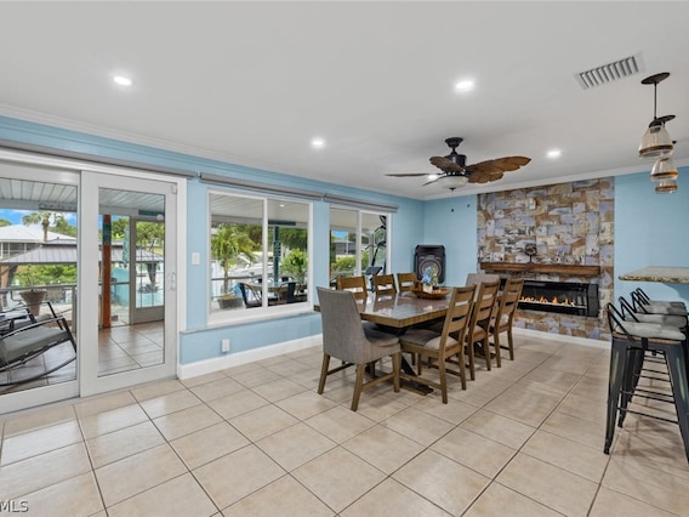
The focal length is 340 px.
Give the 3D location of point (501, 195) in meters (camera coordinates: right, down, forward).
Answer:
(2.66, -1.06, 5.92)

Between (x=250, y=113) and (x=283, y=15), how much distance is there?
1243 mm

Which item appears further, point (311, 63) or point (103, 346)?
point (103, 346)

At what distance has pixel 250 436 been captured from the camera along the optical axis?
8.11 feet

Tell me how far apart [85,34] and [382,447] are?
3011mm

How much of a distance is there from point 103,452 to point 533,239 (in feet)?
19.5

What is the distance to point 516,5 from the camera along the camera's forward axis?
1560 mm

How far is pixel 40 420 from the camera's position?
2.59 meters

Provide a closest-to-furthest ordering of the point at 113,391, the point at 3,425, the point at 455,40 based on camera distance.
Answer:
1. the point at 455,40
2. the point at 3,425
3. the point at 113,391

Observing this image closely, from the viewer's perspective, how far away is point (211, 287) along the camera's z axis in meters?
4.00

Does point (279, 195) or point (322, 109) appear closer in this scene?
point (322, 109)

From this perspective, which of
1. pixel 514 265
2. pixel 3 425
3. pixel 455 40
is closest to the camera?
pixel 455 40

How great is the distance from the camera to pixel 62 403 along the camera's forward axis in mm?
2867

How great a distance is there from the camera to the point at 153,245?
3492 millimetres

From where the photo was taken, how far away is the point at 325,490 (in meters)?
1.93

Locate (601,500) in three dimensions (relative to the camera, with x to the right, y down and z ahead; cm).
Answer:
(139, 132, 192)

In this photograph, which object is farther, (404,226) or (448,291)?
(404,226)

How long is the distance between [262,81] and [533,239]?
16.3ft

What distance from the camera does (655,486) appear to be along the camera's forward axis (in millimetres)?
2044

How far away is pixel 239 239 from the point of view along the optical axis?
14.0 ft

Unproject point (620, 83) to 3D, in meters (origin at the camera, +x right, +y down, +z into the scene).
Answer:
(1.79, -1.14, 2.30)

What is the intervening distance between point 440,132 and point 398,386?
2.43 metres

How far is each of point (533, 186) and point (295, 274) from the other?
3.95m
